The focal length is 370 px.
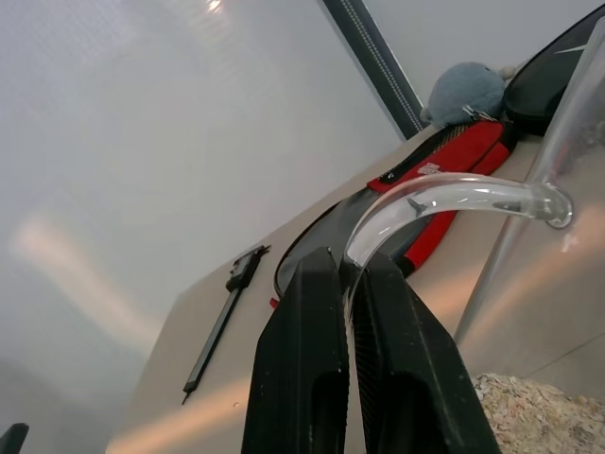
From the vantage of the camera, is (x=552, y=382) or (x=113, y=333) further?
(x=113, y=333)

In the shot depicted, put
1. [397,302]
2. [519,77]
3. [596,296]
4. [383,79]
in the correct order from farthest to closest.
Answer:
[383,79]
[519,77]
[596,296]
[397,302]

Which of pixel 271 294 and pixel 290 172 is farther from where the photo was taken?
pixel 290 172

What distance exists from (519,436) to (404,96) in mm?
677

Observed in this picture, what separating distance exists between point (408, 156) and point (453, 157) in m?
0.079

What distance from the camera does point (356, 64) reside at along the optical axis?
0.732 m

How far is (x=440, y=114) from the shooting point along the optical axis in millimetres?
430

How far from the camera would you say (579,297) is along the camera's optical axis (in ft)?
0.630

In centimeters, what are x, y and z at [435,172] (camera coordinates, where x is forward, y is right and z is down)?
(36.0, 13.0, -5.4)

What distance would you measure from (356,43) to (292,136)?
21.6cm

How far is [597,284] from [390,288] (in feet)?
0.602

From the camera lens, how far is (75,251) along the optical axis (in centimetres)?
77.2

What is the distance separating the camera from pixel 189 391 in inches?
14.93

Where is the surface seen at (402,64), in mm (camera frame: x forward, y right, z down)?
(712, 194, -316)

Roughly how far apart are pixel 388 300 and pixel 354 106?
2.423 ft

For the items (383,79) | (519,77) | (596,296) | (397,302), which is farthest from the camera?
(383,79)

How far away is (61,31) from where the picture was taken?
2.114 feet

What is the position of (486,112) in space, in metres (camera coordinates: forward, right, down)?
(0.393, 0.197, -0.124)

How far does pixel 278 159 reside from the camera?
76.9 cm

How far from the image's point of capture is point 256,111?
73.9 cm

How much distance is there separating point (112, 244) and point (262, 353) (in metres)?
0.813

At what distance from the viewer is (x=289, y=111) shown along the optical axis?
747 mm

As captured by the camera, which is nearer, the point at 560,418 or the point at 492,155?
the point at 560,418
